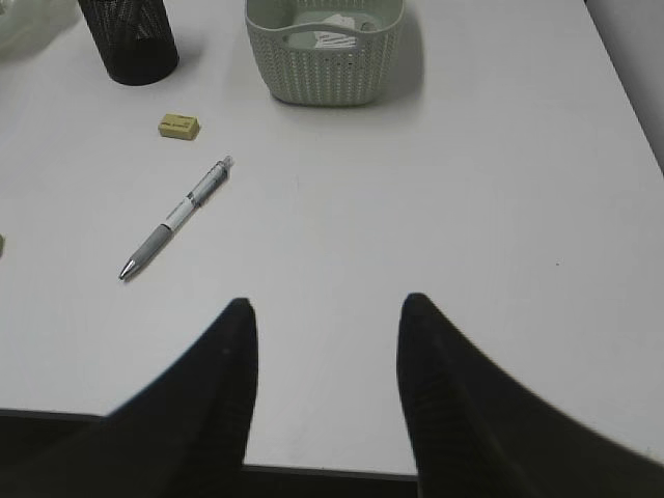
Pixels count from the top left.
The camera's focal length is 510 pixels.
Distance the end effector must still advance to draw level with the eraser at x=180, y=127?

~15.4 in

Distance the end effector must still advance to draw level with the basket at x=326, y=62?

~15.4 in

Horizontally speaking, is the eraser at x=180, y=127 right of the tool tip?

No

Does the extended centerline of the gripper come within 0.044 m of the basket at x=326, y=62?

Yes

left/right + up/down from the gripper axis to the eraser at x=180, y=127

Left by 5.3 in, down by 1.6 in

